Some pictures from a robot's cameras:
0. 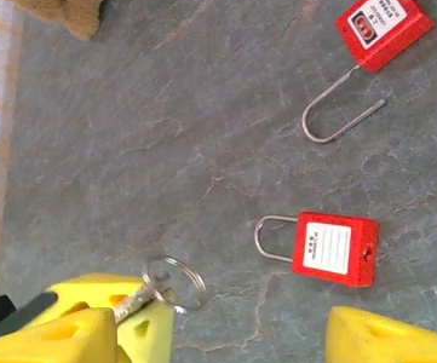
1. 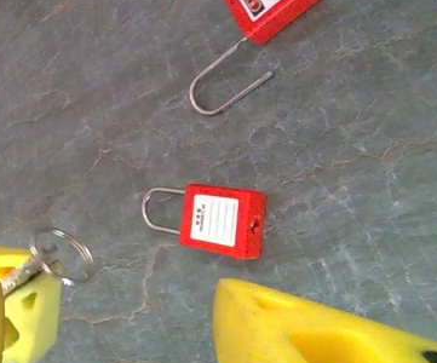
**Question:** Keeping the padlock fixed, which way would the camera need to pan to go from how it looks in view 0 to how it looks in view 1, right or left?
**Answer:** right

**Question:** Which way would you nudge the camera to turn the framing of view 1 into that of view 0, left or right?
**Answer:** left

